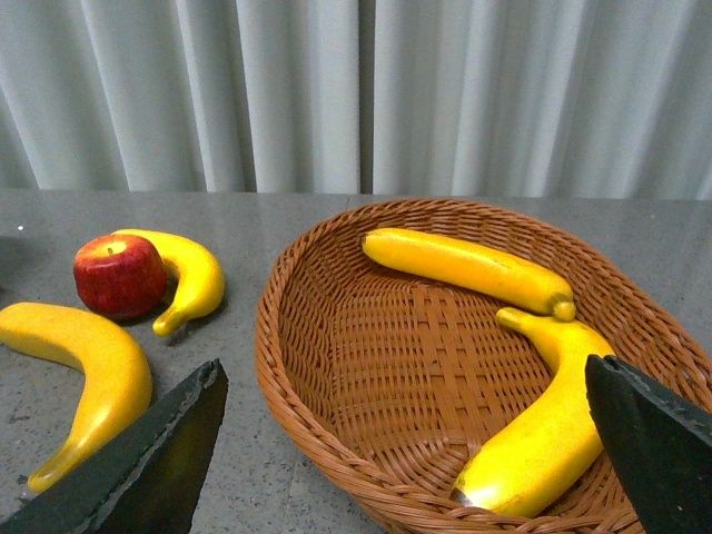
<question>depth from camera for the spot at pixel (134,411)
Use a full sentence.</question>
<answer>From where the picture was taken, the spot at pixel (134,411) is about 259 millimetres away.</answer>
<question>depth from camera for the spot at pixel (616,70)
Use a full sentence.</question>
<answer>From where the picture was taken, the spot at pixel (616,70) is about 585 millimetres away.</answer>
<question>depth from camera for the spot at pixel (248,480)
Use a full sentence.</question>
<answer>From where the picture was taken, the spot at pixel (248,480) is about 250 millimetres away.</answer>
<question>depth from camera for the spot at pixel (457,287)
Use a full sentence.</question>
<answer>From where the picture was taken, the spot at pixel (457,287) is about 401 millimetres away.</answer>
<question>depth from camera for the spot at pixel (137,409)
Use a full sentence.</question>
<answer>From where the picture was taken, the spot at pixel (137,409) is about 262 millimetres away.</answer>
